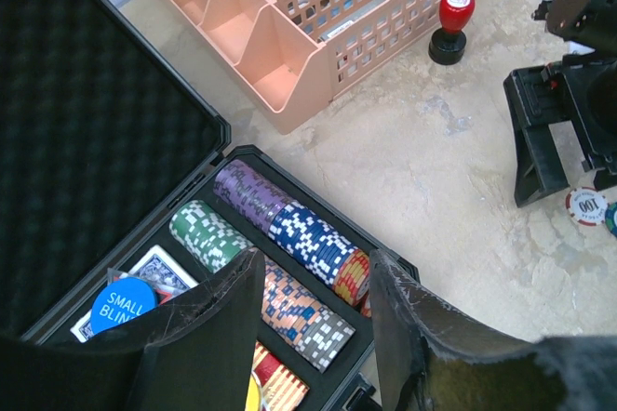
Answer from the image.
the blue round button lateral displacement from the fingertips (mm) ... 151 left
fingertip approach distance the blue round button (mm) ... 61
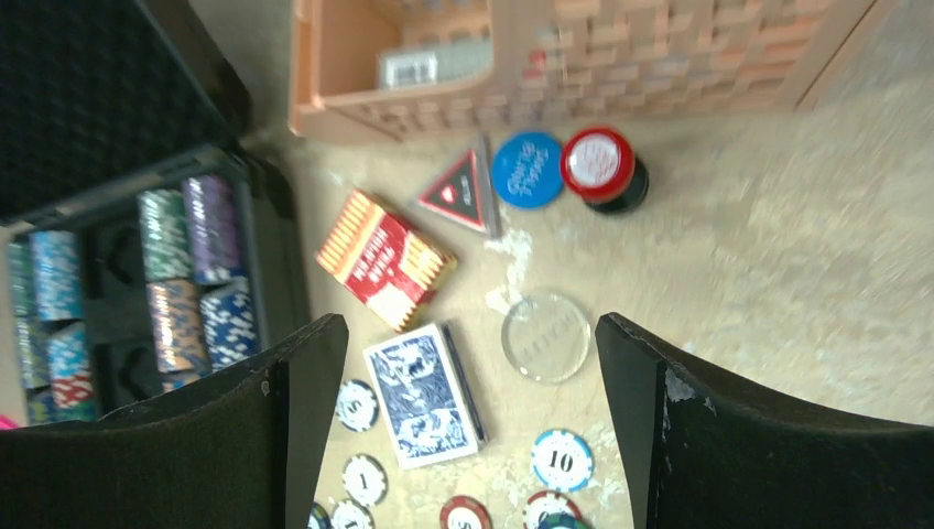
the blue card deck seen at 413,363 lateral displacement from the fingertips (mm) ... 41 left
fingertip approach distance the blue card deck seen at 413,363 (mm) ... 76
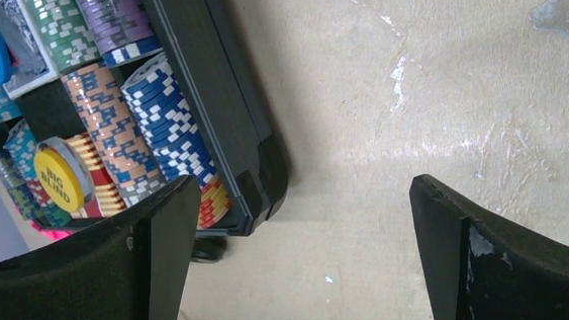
the yellow round button lateral displacement from the fingertips (mm) ... 177 left
fingertip approach distance the yellow round button (mm) ... 90
